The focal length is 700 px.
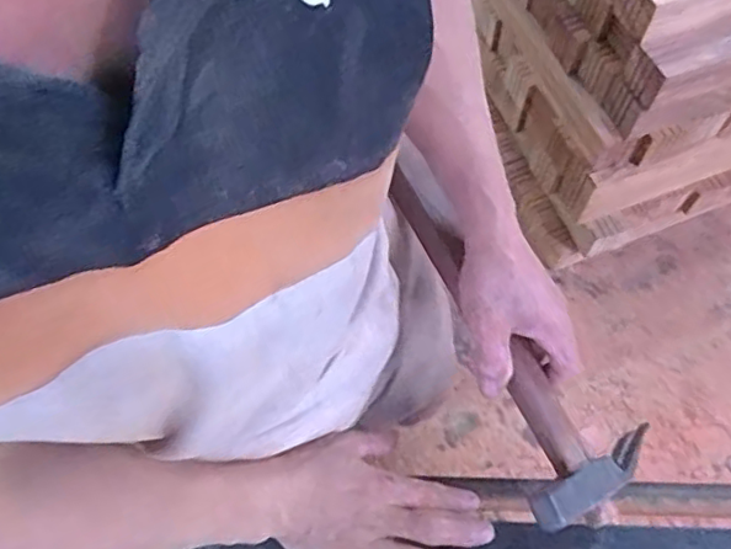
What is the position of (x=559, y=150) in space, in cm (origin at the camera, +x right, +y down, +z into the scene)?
(34.9, -22.3, 126.8)

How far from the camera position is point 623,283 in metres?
1.413

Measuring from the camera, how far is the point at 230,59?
0.243 m

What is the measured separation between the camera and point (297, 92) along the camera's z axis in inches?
10.54

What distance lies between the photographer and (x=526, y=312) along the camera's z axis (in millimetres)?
519

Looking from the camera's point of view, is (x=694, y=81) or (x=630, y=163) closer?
(x=694, y=81)

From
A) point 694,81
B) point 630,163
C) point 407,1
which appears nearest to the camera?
point 407,1

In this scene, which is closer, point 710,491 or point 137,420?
point 137,420

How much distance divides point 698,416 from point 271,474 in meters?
1.033

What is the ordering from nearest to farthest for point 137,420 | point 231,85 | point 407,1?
point 231,85, point 407,1, point 137,420

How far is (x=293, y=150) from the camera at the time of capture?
0.936ft

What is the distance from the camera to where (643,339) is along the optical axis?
137.3 centimetres

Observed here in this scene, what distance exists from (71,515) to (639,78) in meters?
0.944

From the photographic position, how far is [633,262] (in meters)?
1.429

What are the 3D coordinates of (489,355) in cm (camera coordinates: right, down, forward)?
(9.1, 5.9, 52.7)

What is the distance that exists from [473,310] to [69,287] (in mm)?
332

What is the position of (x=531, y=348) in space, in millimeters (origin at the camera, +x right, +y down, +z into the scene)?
(130, 58, 559)

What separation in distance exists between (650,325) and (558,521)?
38.37 inches

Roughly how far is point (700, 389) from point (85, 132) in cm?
134.5

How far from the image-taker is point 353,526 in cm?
54.9

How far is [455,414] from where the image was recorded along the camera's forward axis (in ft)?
4.315

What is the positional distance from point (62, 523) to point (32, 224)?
223mm

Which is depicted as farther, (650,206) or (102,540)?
(650,206)
